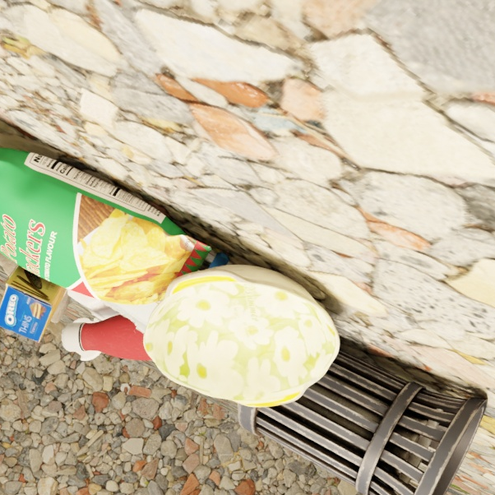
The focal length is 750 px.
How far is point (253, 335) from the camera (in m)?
0.721
